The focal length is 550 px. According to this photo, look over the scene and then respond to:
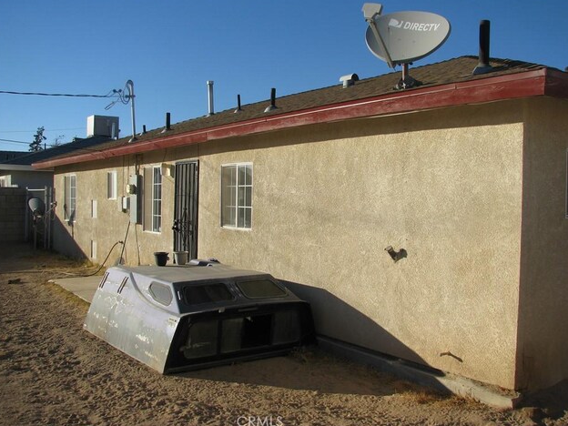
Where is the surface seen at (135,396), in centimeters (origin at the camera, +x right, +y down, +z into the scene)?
(-138, 170, 508)

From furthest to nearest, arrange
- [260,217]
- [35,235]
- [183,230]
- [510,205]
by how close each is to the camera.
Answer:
[35,235] > [183,230] > [260,217] > [510,205]

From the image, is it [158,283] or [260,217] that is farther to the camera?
[260,217]

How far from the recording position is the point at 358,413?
4.75m

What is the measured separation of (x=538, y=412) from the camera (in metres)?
4.60

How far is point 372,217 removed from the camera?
6.11 m

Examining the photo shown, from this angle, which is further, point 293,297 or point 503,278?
point 293,297

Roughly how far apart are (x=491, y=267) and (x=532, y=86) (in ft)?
5.26

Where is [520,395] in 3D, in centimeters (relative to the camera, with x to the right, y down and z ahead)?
(203, 157, 472)

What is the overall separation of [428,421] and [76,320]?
18.5 ft

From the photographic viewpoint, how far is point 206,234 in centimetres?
918

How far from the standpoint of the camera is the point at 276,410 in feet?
15.8

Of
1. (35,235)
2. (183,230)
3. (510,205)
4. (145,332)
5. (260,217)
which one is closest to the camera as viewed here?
(510,205)

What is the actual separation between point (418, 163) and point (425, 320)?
160 centimetres

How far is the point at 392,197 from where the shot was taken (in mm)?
5880

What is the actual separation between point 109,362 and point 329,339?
2548mm

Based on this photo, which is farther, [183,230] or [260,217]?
[183,230]

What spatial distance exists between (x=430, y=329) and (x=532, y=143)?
2027 mm

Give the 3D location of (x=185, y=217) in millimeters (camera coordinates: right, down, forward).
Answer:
(-1785, 74, 9917)

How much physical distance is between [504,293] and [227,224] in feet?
16.1

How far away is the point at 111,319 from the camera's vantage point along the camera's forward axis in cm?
675

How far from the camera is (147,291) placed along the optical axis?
20.6ft

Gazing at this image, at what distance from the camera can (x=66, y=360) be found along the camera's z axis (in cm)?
622
